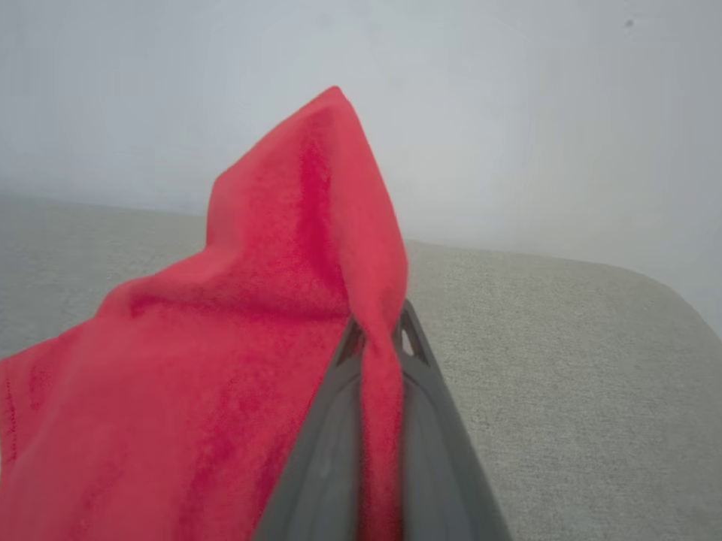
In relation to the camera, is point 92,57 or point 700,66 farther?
point 92,57

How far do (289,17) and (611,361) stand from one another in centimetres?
43.3

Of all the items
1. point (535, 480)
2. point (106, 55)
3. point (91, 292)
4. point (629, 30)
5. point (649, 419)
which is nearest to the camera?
point (535, 480)

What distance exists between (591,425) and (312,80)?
41.8 cm

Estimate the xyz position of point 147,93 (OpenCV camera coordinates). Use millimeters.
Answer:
(-244, -203, 454)

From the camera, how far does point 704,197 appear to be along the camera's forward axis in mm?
420

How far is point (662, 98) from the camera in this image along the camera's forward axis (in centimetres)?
37.3

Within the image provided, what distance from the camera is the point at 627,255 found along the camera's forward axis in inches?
18.71

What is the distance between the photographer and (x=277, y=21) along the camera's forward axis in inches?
15.59

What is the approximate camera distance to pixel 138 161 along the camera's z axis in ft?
1.648

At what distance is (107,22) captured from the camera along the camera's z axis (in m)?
0.419

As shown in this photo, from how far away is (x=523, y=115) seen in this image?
15.99 inches

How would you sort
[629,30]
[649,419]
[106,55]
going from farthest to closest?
[106,55], [629,30], [649,419]

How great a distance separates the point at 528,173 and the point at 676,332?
9.51 inches

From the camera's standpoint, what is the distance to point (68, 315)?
0.249 m

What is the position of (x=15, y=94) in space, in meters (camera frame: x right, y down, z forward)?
(-0.416, -0.212, 0.475)

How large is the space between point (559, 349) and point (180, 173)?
486 millimetres

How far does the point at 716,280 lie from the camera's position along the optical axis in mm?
474

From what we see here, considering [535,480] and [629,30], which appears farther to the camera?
[629,30]

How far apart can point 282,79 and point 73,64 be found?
24.1cm

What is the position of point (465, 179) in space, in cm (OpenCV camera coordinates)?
(13.1, -11.3, 45.5)

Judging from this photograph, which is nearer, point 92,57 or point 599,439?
point 599,439

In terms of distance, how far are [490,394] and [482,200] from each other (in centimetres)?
31.3
